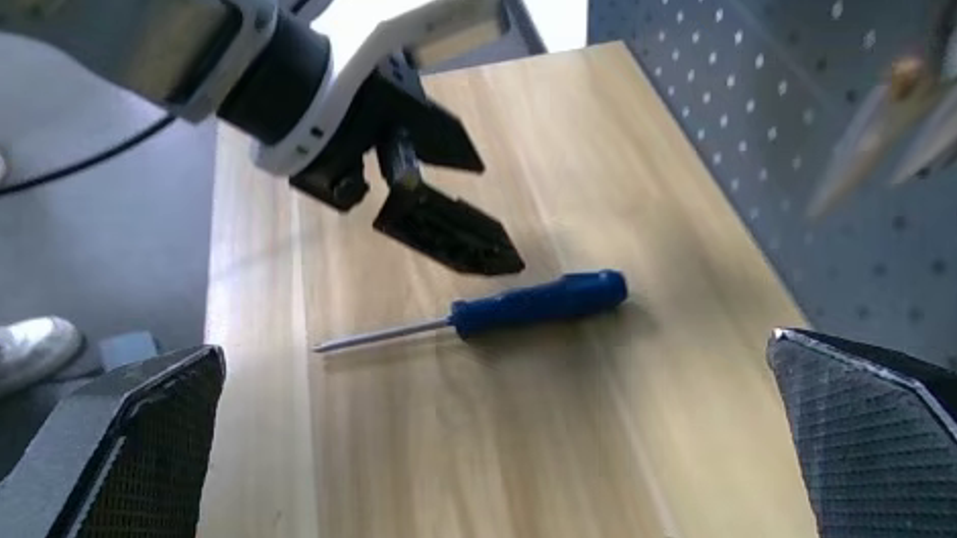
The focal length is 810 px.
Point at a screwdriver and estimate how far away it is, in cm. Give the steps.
Position in the image: (579, 294)
Opposite edges: (317, 345), (625, 285)
Size in the image = √((625 − 317)² + (345 − 285)²) = 314 px
True size ≈ 15.5 cm
Distance = focal length × true size / size in the image = 810 × 15.5 / 314 = 40.0 cm
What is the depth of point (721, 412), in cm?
35.3
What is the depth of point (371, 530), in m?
0.333
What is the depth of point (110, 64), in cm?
28.3
